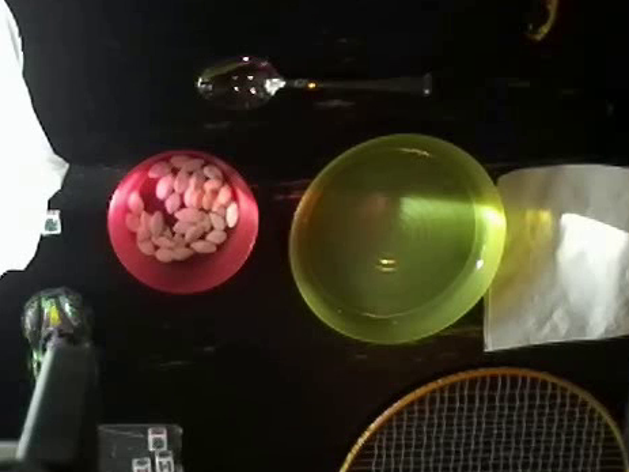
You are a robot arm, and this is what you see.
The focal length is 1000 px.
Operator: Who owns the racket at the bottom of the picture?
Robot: I can't tell who owns it from a photo.
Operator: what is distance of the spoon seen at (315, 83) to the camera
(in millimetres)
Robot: About 827 millimeters
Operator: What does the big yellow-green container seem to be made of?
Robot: It looks like it's made of translucent plastic.
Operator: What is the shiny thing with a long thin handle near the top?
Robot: A spoon.
